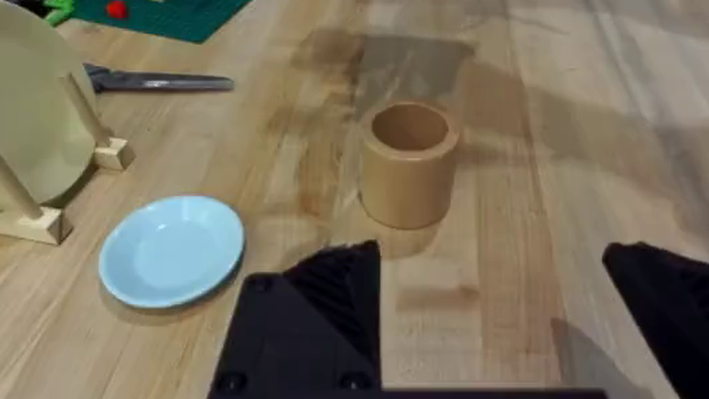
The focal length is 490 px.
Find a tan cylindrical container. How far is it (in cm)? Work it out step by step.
Location: (410, 135)
Opposite edges: (400, 228), (414, 103)
Size in pixels = sqrt((414 - 400)^2 + (228 - 103)^2) = 126 px
Physical size: about 7.6 cm
Depth = focal length * physical size / size in pixels = 490 * 7.6 / 126 = 29.6 cm
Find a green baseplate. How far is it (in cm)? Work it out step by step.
Location: (186, 18)
Opposite edges: (76, 6), (244, 6)
Size in pixels = 244 - 76 = 168 px
Physical size: about 16.2 cm
Depth = focal length * physical size / size in pixels = 490 * 16.2 / 168 = 47.2 cm
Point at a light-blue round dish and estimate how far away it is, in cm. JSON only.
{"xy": [171, 253], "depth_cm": 28.4}
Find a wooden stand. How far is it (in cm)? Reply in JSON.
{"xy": [35, 223], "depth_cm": 28.2}
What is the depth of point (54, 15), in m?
0.469
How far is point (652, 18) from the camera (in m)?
0.486
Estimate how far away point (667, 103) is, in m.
0.393
